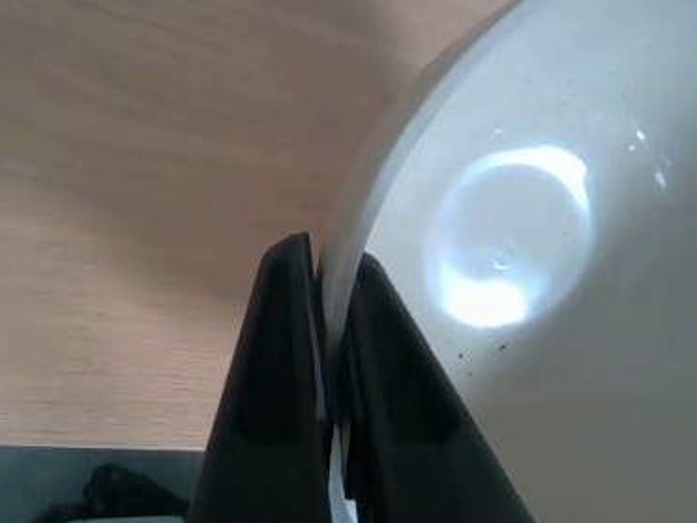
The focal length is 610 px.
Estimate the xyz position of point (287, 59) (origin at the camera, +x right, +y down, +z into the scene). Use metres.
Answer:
(-0.020, -0.064, 0.195)

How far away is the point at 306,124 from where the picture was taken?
0.20 metres

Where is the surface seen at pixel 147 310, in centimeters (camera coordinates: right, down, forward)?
(-5.5, 1.3, 16.2)

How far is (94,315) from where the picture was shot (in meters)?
0.15

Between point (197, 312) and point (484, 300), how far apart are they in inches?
3.24

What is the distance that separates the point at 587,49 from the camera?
14.9cm

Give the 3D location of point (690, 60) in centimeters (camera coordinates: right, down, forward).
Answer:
(8.1, -4.8, 15.7)

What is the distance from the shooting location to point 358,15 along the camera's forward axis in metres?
0.21

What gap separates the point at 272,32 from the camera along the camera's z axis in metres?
0.19

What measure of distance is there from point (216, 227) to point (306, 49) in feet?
0.22

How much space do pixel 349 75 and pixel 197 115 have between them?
5.7 cm

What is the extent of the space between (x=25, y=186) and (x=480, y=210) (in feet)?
0.39

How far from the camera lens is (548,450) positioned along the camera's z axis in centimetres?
18.1

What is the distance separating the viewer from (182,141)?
0.566 feet

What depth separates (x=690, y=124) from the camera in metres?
0.17

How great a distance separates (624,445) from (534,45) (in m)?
0.12

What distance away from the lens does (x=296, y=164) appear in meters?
0.19

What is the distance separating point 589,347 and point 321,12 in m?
0.14
